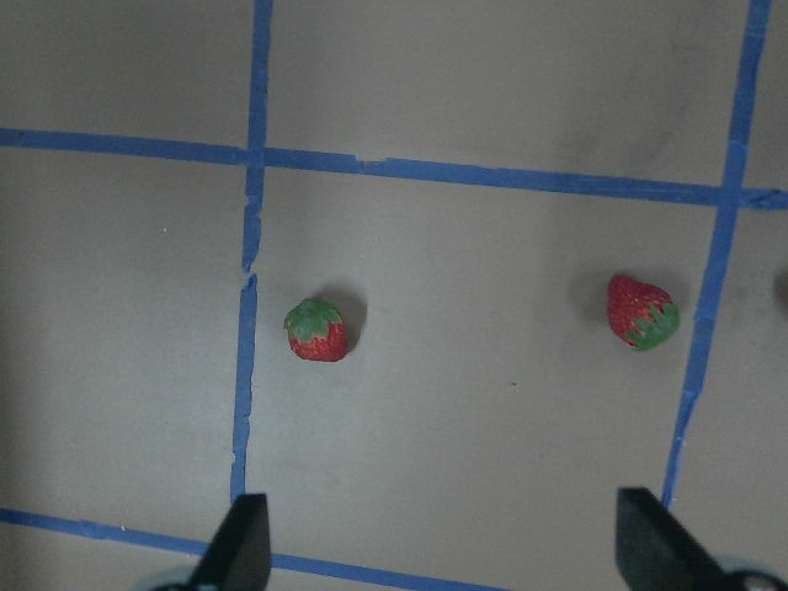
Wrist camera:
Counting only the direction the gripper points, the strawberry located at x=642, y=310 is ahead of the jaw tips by 11.7 cm.
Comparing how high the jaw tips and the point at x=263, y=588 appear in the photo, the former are higher.
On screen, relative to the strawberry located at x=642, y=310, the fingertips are lower.
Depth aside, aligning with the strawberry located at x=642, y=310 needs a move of 10.4 cm right and 3.9 cm up.
